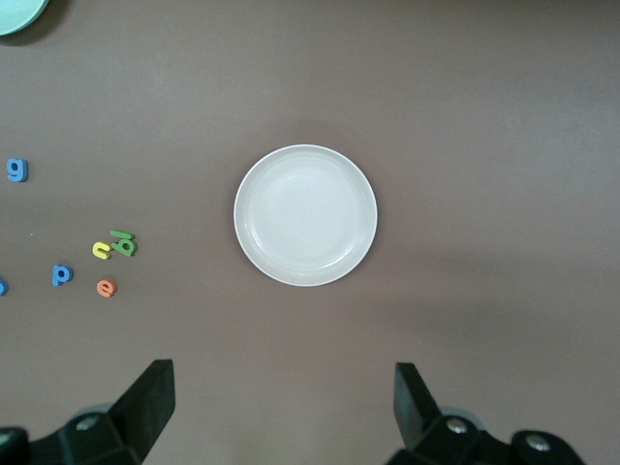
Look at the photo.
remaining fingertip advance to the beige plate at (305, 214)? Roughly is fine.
15 in.
